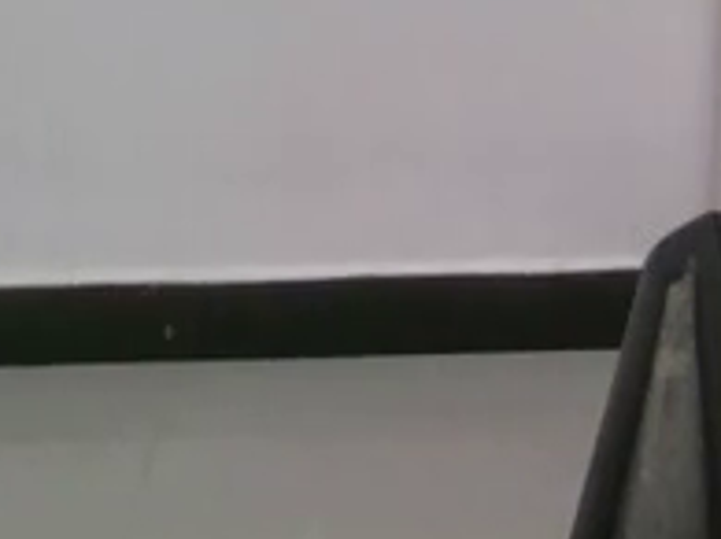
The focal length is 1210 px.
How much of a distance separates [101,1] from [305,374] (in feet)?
0.82

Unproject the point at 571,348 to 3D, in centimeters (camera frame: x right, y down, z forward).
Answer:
(13.4, 5.0, 75.1)

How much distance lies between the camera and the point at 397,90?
666 millimetres

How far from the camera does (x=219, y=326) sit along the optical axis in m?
0.76

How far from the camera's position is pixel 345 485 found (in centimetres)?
70.2

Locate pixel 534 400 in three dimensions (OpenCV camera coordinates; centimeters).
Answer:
(10.7, 8.0, 72.7)

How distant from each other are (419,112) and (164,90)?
0.14 m

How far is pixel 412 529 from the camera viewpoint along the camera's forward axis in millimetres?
675

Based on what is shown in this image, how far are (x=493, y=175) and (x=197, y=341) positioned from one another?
0.700 feet

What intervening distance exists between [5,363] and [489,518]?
31.8 cm

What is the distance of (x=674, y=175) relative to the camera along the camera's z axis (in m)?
0.68

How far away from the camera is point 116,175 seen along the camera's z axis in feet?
2.35

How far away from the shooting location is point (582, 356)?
0.74 metres

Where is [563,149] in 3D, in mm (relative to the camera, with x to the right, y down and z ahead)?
(117, -69, 676)

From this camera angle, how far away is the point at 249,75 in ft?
2.20

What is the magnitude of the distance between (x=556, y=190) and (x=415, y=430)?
0.17 meters

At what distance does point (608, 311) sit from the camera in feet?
2.40
